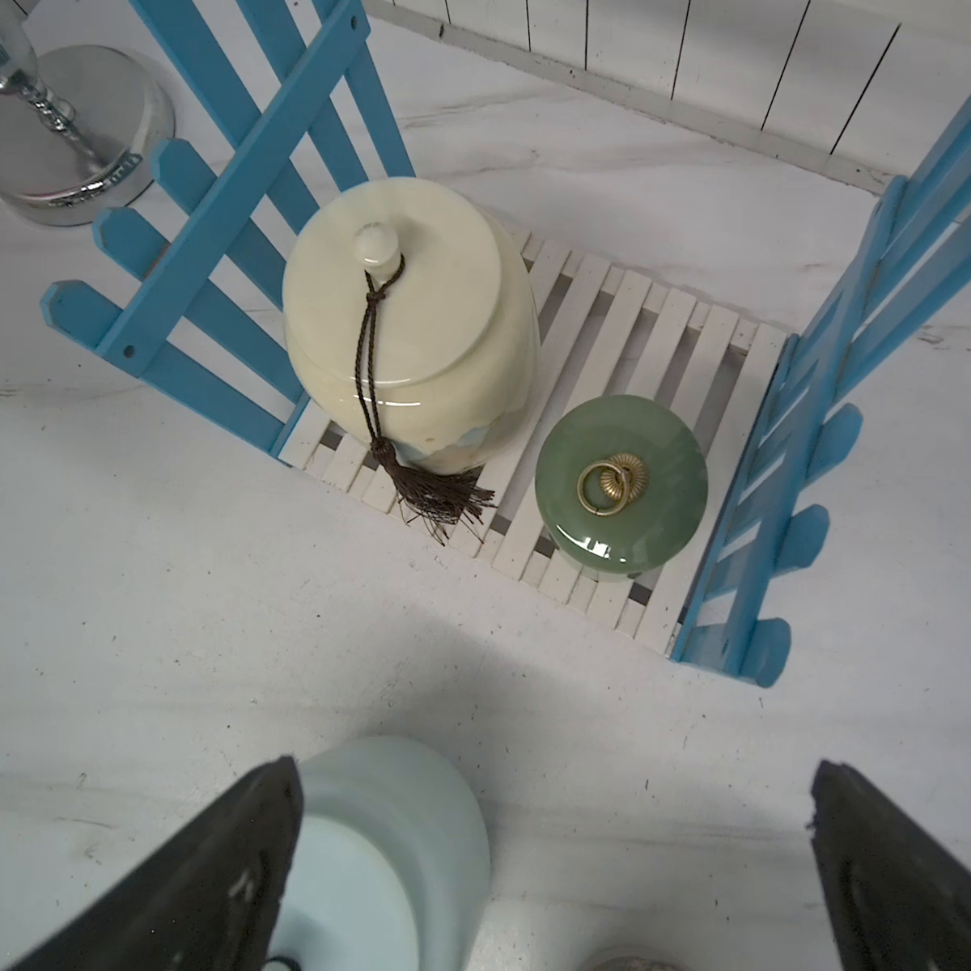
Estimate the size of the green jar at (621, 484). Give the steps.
True size ≈ 7.9 cm
Edge pixels: (586, 402), (656, 565)
Apparent size = √((656 − 586)² + (565 − 402)²) = 177 px
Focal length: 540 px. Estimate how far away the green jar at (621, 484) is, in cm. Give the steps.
Distance from the camera = focal length × true size ÷ apparent size = 540 × 7.9 ÷ 177 = 24.1 cm
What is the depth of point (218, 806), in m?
0.08
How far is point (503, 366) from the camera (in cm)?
25.9
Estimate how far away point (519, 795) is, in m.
0.32
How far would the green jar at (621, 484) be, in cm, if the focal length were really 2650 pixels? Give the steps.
Distance from the camera = focal length × true size ÷ apparent size = 2650 × 7.9 ÷ 177 = 118.3 cm
